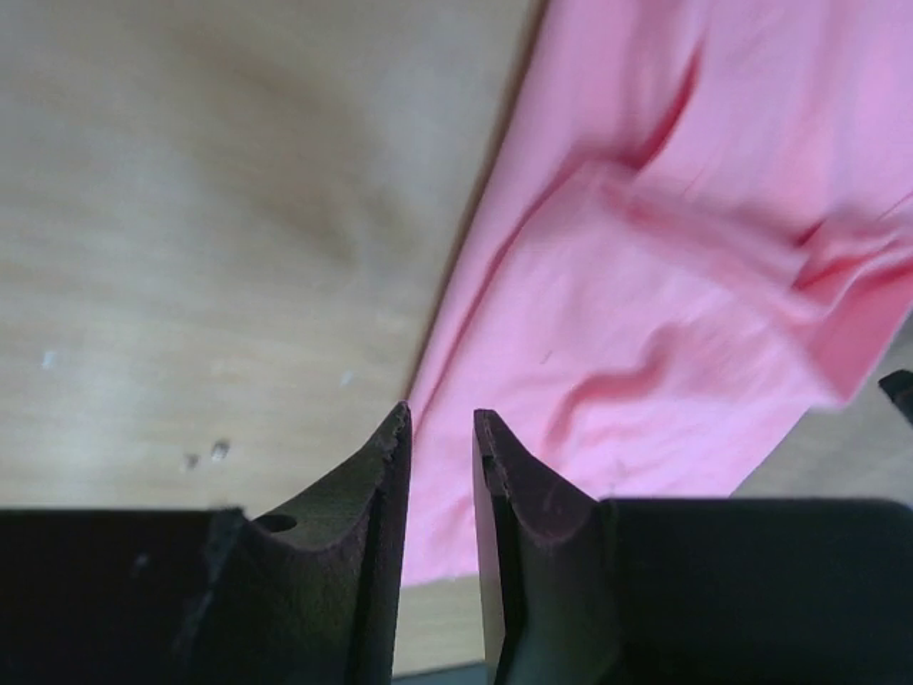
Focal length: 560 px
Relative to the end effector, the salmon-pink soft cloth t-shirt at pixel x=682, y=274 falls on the right.
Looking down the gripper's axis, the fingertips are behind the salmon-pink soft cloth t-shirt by 4 cm.
